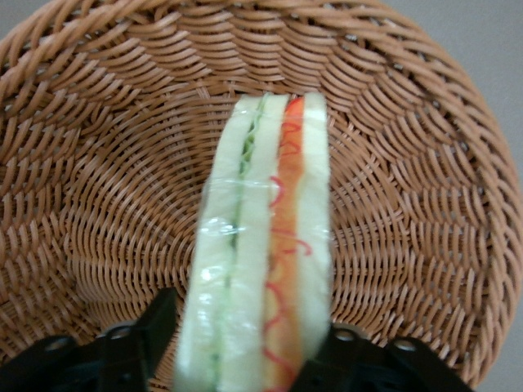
How much space is there between your fingertips and the basket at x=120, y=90?
[1] 12.7 cm
[2] 18.8 cm
[3] 41.5 cm
[4] 27.9 cm

1

